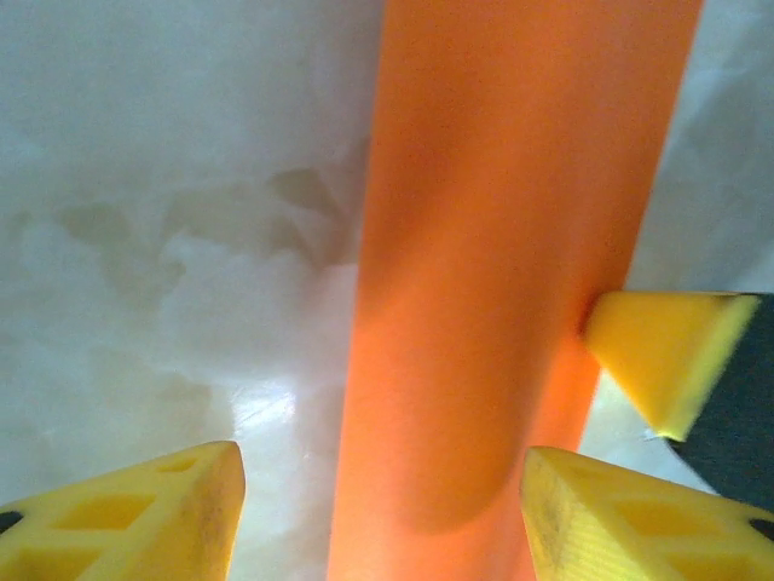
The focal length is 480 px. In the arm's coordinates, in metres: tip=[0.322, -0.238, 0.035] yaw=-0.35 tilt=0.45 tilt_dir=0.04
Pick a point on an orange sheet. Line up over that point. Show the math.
Orange sheet: at (520, 130)
Spot straight below the gripper: (346, 416)
Error right in the image: about 0.037 m
Error up in the image: about 0.065 m
Image right, in the arm's axes = (cos(yaw), sin(yaw)) = (cos(-0.35), sin(-0.35)) = (0.939, -0.343)
Image up, in the arm's axes = (-sin(yaw), cos(yaw)) = (0.343, 0.939)
Move = error right * image right + error up * image up = 0.037 * (0.939, -0.343) + 0.065 * (0.343, 0.939) = (0.057, 0.048) m
Target = tip + move = (0.322, -0.238) + (0.057, 0.048) = (0.379, -0.190) m
Length of the move = sqrt(0.057^2 + 0.048^2) = 0.075 m
Lined up to begin with (within 0.02 m)? 0.075 >= 0.02, so no
